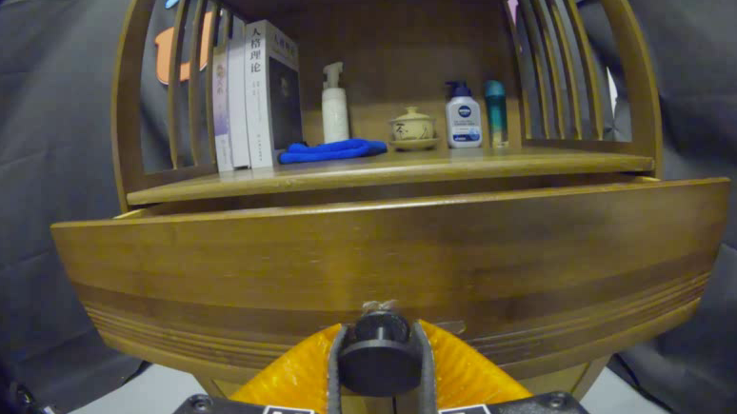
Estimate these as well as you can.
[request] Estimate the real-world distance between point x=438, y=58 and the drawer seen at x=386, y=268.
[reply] approximately 51.3 centimeters
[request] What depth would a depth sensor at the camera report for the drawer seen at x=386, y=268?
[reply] approximately 15.9 centimeters
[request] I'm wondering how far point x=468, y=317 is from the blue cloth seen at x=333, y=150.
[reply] approximately 33.4 centimeters
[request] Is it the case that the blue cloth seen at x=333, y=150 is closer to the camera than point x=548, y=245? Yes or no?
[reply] no
